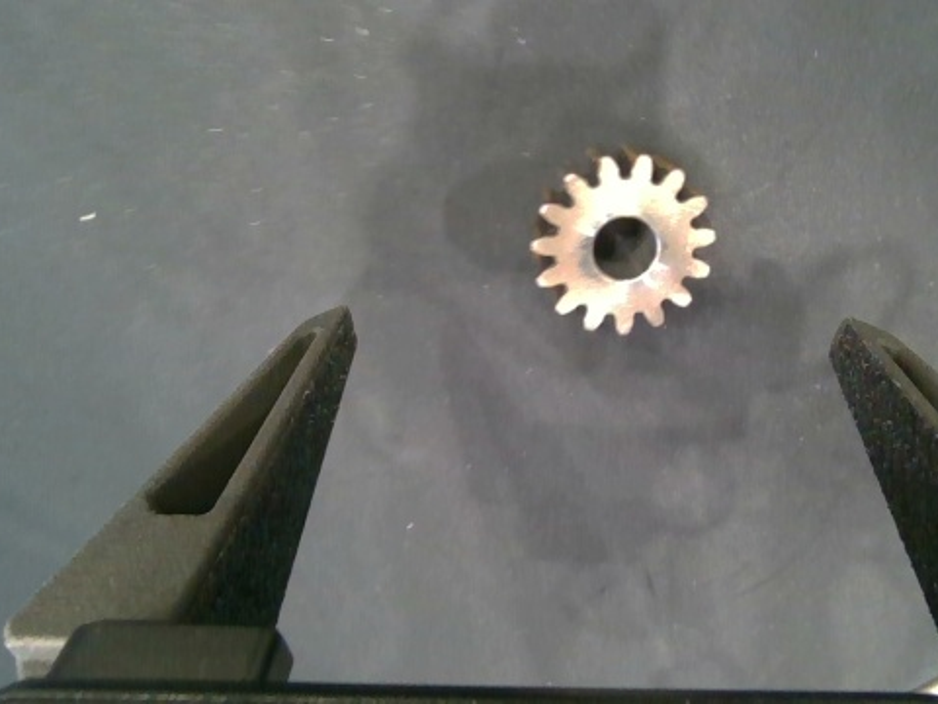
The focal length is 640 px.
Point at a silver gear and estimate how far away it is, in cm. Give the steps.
Position in the image: (639, 198)
Endpoints: (532, 249), (713, 240)
Apparent size = sqrt((713 - 532)^2 + (249 - 240)^2) = 181 px
True size: about 4.2 cm
Distance from the camera = focal length * true size / apparent size = 640 * 4.2 / 181 = 14.9 cm
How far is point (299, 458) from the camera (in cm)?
9.8
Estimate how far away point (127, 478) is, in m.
0.19
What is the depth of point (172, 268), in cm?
16.9
